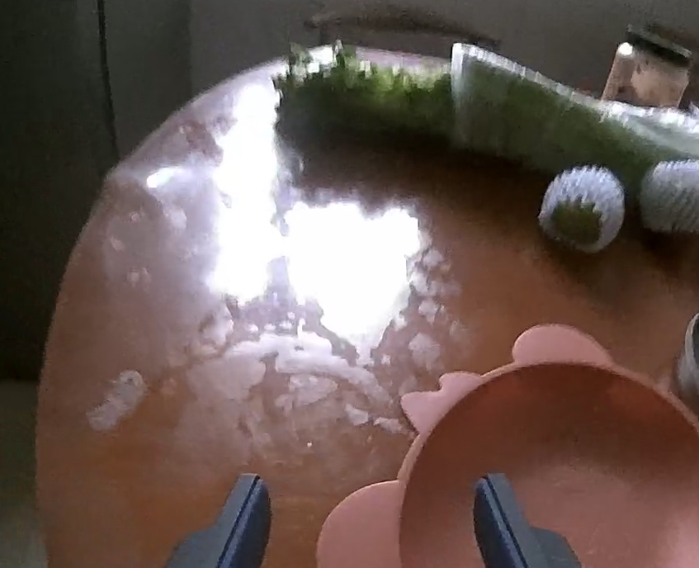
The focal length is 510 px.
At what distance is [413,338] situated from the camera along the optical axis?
0.240 metres

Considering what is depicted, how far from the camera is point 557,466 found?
0.183 meters

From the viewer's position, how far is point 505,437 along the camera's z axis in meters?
0.184

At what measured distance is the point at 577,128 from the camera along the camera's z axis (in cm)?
34.9

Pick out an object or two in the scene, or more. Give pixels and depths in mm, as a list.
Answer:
- pink bowl [579, 523]: 165 mm
- brown round table [218, 456]: 181 mm

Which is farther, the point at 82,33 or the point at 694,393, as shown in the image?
the point at 82,33

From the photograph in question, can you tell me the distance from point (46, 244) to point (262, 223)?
27.79 inches

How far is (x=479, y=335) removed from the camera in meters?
0.247

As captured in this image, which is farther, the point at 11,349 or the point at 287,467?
the point at 11,349

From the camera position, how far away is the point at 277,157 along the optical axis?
14.52 inches

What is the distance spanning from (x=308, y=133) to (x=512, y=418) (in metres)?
0.299

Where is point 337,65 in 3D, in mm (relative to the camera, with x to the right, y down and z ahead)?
(-11, -167, 362)

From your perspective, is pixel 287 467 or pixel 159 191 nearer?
pixel 287 467

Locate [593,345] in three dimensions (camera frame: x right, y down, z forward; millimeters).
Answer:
(131, 30, 249)

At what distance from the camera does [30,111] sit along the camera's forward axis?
0.645 m

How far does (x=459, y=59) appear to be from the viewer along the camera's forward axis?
0.349 m

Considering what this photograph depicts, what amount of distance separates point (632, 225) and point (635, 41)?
0.292 metres

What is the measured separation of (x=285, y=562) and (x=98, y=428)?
3.70 inches
